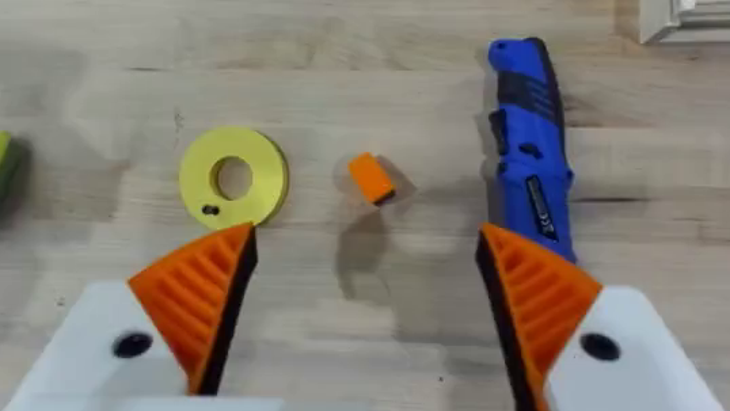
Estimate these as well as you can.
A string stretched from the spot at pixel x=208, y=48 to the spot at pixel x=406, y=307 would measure 28.5 centimeters.
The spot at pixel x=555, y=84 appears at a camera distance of 38.6 centimeters.
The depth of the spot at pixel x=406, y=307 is 41.7 centimeters.
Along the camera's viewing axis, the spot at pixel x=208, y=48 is 43.6 centimeters out.
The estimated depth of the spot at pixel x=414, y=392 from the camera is 41.5 centimeters.
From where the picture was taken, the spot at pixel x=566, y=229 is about 37.4 centimeters away.
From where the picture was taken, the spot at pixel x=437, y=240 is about 41.8 centimeters away.
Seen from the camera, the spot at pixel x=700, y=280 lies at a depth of 40.3 centimeters.
